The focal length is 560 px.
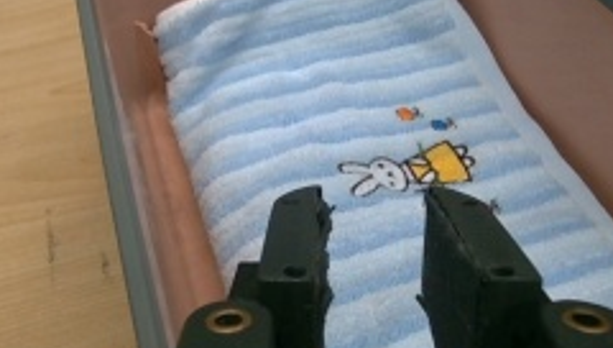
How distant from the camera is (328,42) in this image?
280 mm

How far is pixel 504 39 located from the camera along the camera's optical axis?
0.896ft

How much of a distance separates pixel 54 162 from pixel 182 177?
0.065 metres

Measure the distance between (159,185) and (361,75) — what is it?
108 millimetres

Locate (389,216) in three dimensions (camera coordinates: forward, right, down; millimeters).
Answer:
(219, 33, 17)

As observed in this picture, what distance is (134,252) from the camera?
0.133 metres

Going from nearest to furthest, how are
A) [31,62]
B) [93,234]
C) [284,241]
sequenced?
[284,241] → [93,234] → [31,62]

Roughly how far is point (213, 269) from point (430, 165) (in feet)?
0.336

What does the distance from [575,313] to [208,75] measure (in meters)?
0.223

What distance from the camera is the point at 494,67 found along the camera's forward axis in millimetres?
276

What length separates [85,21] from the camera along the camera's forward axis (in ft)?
0.621

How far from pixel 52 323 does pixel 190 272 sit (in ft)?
0.182

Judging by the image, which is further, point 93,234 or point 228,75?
point 228,75

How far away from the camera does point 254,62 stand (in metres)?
0.271

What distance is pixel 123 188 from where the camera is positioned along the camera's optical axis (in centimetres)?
14.5

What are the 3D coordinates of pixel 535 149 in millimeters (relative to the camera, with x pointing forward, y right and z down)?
(248, 103, -11)

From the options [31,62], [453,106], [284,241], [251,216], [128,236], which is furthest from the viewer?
[31,62]

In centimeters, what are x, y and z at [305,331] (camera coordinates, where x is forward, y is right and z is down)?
(7.7, 0.0, 2.2)

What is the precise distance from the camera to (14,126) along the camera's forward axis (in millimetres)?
283

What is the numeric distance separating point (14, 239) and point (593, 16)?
0.257 metres

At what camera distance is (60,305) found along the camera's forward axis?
0.716 ft

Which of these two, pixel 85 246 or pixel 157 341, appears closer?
pixel 157 341

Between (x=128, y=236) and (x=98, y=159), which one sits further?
(x=98, y=159)
